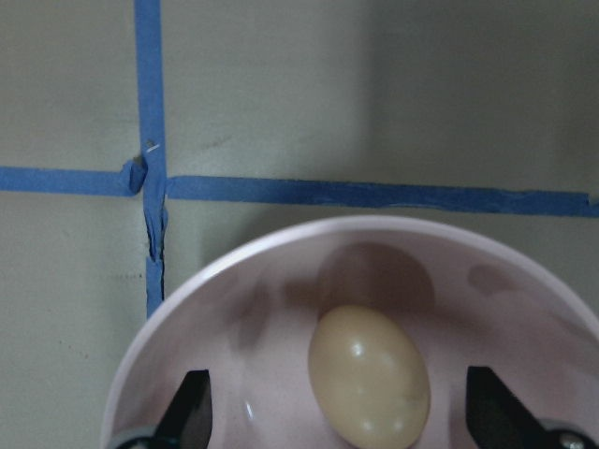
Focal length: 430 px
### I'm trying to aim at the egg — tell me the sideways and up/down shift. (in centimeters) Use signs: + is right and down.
(+1.0, -0.8)

